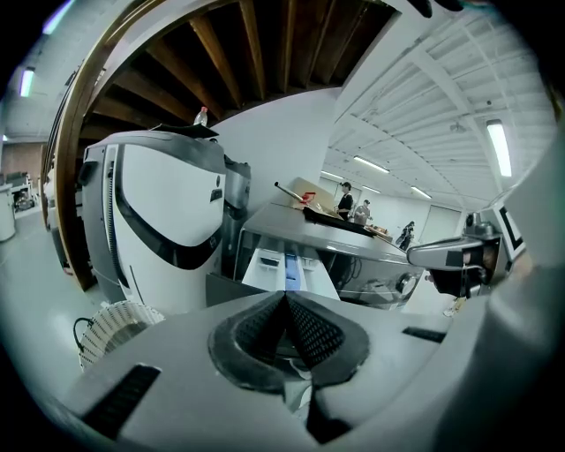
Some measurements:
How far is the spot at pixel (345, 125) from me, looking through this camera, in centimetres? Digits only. 218
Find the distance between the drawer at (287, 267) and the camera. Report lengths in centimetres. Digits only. 27
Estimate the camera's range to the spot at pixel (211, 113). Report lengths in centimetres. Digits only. 107
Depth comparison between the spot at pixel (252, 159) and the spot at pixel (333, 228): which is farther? spot at pixel (252, 159)
